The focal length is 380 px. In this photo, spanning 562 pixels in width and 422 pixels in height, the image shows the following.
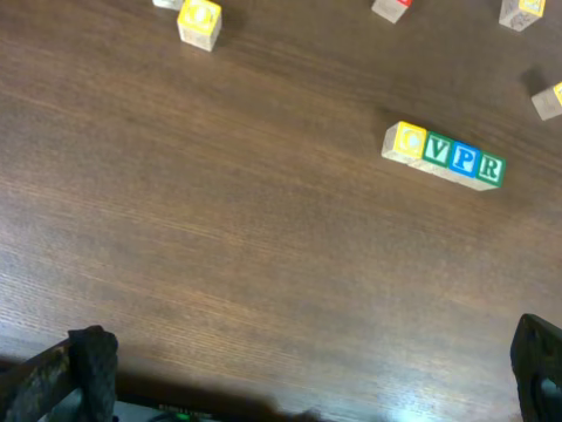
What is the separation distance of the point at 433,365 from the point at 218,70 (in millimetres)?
358

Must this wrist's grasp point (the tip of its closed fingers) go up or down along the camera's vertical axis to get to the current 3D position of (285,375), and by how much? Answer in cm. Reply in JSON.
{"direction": "down", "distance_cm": 11.8}

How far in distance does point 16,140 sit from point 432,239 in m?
0.393

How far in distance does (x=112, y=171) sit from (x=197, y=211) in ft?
0.263

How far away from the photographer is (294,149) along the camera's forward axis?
1.207 feet

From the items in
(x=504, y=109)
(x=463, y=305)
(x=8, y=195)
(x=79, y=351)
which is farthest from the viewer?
(x=504, y=109)

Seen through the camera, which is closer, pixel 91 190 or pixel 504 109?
pixel 91 190

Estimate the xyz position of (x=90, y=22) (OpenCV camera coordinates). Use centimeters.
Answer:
(-17.0, -16.9, 34.9)

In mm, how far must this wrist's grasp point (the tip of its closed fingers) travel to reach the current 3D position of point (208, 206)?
269

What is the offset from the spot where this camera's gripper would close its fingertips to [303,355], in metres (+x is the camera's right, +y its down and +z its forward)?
(0.017, 0.102, 0.260)

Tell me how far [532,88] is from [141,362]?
1.631 ft

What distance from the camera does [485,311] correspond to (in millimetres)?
385

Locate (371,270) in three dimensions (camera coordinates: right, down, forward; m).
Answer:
(0.090, 0.058, 0.371)

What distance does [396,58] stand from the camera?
392mm

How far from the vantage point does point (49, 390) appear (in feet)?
0.241

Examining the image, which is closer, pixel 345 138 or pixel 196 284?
pixel 196 284

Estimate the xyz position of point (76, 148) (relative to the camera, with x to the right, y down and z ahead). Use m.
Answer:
(-0.177, -0.054, 0.339)

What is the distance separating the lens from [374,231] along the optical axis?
37.4cm

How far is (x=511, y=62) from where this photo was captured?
0.415 metres

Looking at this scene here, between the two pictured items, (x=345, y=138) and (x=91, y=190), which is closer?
(x=91, y=190)

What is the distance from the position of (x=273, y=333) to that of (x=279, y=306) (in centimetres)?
2.5

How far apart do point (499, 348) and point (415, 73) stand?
0.997 ft

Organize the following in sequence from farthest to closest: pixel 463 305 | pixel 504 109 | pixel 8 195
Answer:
1. pixel 504 109
2. pixel 463 305
3. pixel 8 195

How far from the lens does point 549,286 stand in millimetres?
399

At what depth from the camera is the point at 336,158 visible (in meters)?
0.373

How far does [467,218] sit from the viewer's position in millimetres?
390

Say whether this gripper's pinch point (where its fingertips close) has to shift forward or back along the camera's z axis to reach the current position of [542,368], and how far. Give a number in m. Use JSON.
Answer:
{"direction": "back", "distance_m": 0.018}
